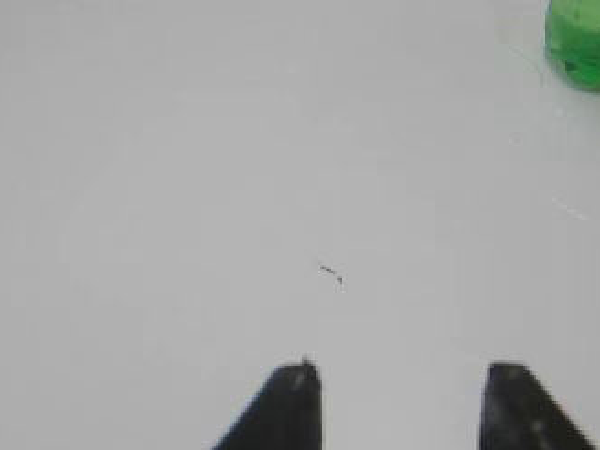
depth reading for point 476,103: 18in
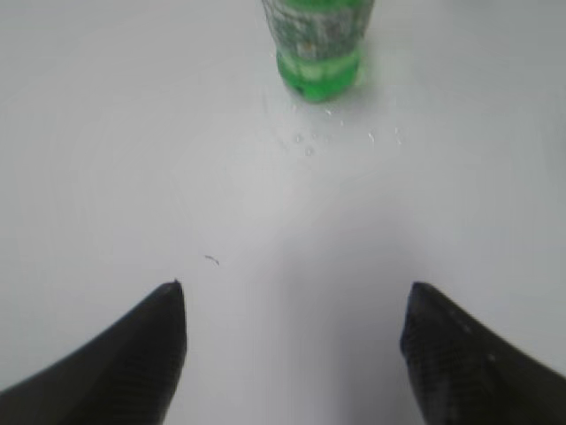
depth reading for point 116,285: 14in
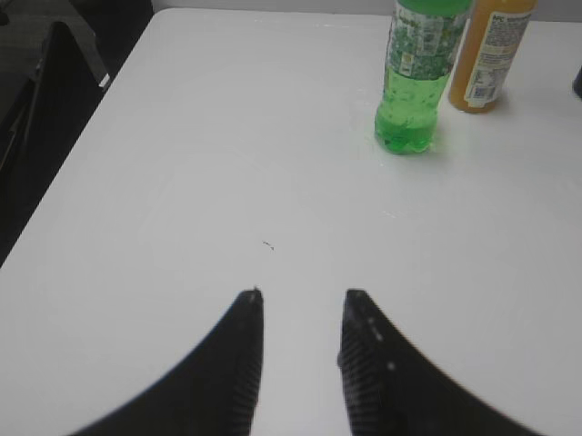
depth reading for point 8,289: 15in
